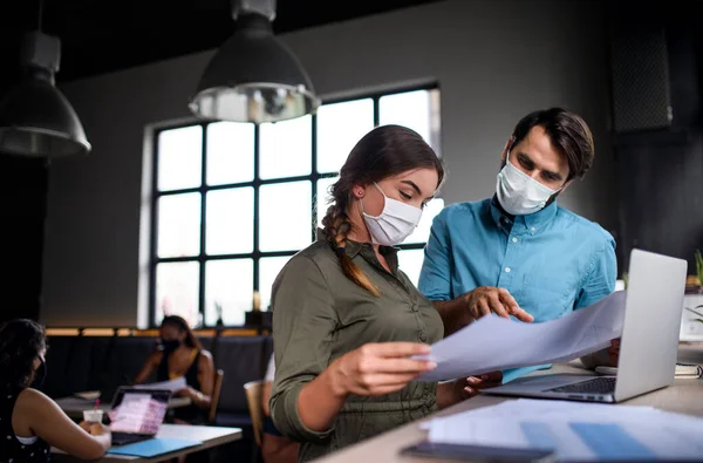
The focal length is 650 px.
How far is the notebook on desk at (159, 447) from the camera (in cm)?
254.9
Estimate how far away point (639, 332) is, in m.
0.962
